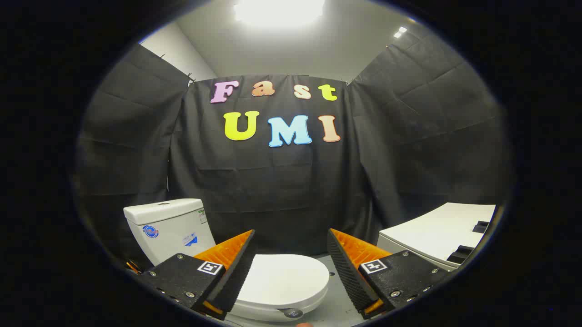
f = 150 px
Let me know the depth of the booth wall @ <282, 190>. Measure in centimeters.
115.0 centimeters
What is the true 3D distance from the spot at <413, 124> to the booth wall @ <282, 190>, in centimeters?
110.1 centimeters
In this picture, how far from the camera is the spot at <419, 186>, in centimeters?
63.3 centimeters
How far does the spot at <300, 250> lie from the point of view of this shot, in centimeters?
108.0 centimeters
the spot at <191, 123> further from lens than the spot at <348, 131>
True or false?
false
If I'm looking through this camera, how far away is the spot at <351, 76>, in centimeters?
203.5 centimeters
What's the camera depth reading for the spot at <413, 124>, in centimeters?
67.9 centimeters
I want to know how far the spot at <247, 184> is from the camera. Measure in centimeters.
111.2 centimeters
